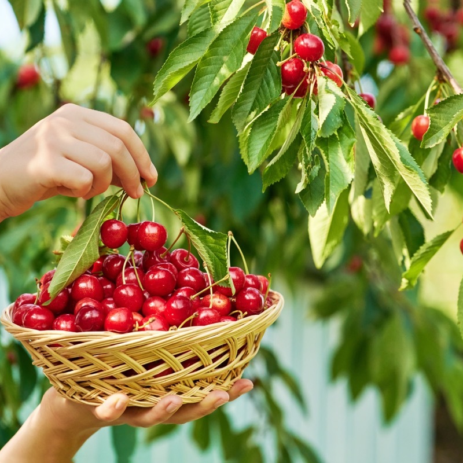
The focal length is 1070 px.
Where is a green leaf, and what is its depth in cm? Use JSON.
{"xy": [390, 155], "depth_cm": 87.1}
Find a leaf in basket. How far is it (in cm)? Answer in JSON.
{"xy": [82, 247], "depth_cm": 94.7}
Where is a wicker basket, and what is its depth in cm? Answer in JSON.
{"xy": [146, 357], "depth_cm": 92.2}
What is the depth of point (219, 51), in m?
0.897
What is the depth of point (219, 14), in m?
0.909
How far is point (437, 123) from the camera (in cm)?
93.2
